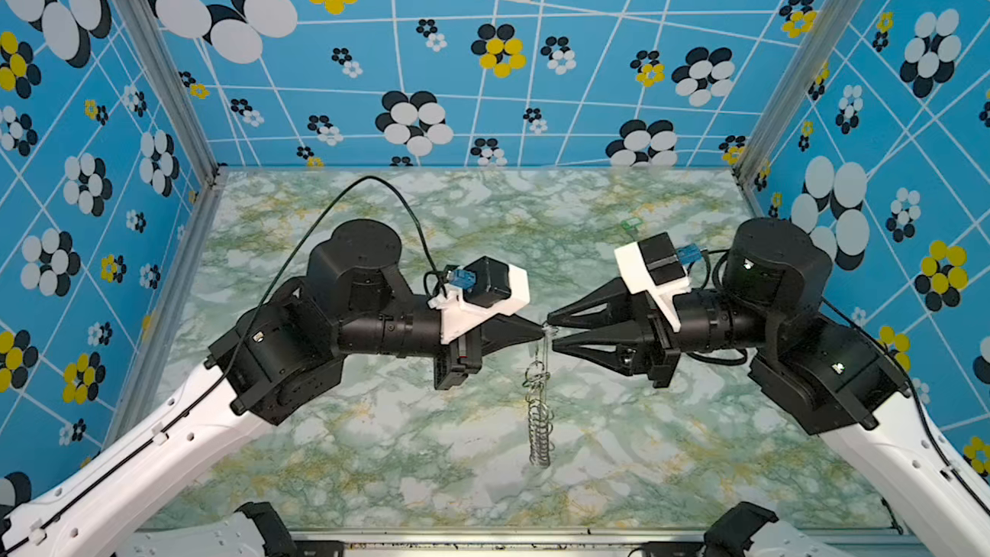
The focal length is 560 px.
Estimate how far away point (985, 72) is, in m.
0.716
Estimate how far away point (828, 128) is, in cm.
100.7
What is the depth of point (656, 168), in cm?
123.7
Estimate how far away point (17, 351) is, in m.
0.723
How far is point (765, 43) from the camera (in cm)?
101.8
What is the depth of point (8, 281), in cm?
71.0
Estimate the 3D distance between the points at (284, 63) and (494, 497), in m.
0.828
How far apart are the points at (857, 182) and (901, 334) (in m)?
0.249
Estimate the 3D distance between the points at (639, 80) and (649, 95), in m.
0.041
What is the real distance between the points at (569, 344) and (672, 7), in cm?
72.6
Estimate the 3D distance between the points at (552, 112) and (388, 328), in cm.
78.7
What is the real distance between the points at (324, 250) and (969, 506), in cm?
50.2
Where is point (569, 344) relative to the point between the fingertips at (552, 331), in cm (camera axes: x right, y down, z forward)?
1.3, 0.9, -1.7
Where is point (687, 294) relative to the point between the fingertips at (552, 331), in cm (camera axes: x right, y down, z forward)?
12.0, -3.7, -1.9
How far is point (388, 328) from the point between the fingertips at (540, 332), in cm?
15.2
